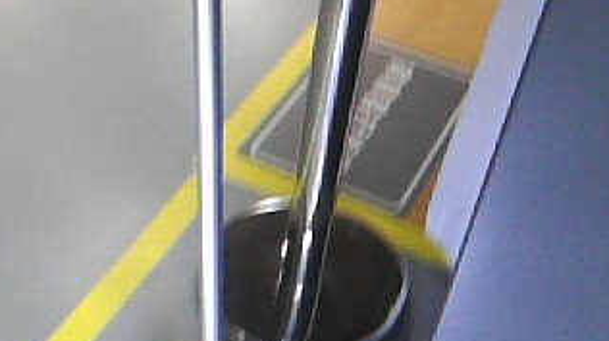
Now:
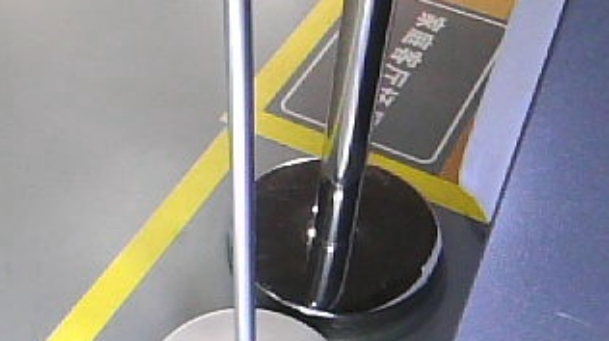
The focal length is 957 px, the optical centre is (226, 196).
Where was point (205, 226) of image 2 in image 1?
[173, 270]
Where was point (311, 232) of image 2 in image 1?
[279, 275]
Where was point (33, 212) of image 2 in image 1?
[4, 252]
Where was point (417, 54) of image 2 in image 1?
[385, 101]
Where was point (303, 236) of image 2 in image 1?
[271, 279]
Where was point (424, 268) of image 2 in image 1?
[391, 313]
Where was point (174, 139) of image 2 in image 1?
[146, 181]
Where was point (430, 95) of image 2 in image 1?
[398, 143]
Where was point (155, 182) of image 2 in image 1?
[126, 223]
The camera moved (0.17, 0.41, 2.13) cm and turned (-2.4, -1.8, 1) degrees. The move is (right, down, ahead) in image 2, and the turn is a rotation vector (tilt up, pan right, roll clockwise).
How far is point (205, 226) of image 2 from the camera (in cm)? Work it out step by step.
In image 1: (173, 270)
Lens distortion: small
Without the rotation = (173, 270) rotated by (2.4, 1.8, -1) degrees = (204, 230)
Shift in y = 230 - 226 = 4 px, too small to triangulate
Depth by eye ≈ 135.3 cm
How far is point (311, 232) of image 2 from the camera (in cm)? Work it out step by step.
In image 1: (279, 275)
Lens distortion: small
Without the rotation = (279, 275) rotated by (2.4, 1.8, -1) degrees = (310, 234)
Shift in y = 234 - 232 = 2 px, too small to triangulate
Depth by eye ≈ 127.6 cm
